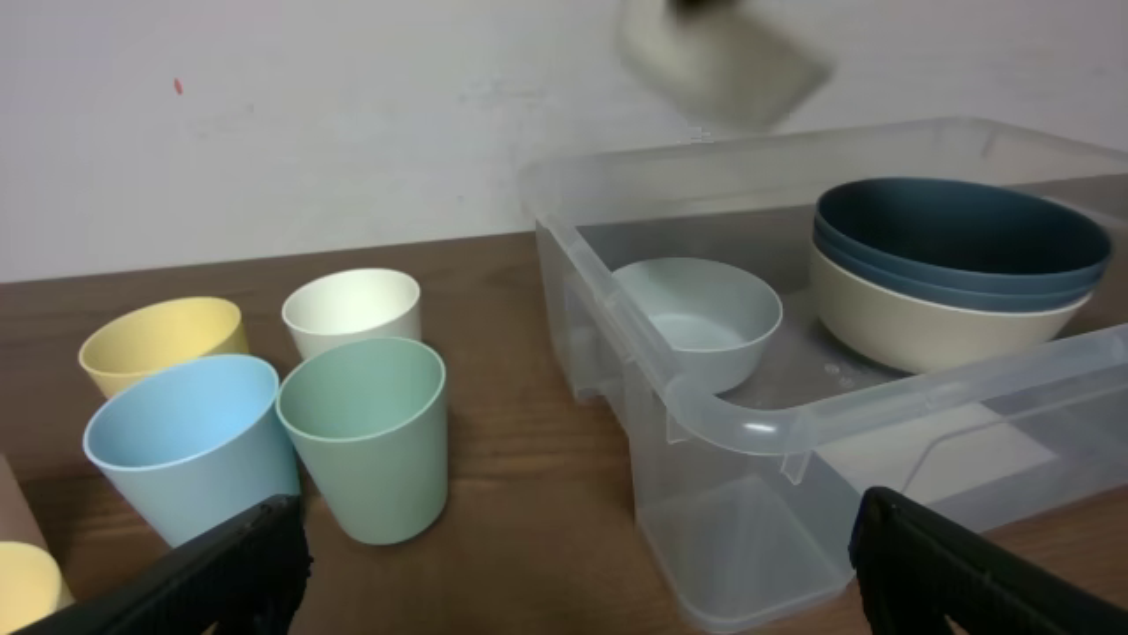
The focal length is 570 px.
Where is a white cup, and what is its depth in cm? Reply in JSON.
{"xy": [358, 306], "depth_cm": 36.5}
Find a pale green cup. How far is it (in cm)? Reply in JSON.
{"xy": [362, 397], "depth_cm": 30.8}
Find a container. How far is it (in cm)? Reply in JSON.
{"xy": [993, 438], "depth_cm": 21.8}
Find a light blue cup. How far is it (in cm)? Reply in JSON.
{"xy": [201, 477], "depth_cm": 23.7}
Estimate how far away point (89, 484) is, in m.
0.331
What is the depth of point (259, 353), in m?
0.438
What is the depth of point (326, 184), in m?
0.560
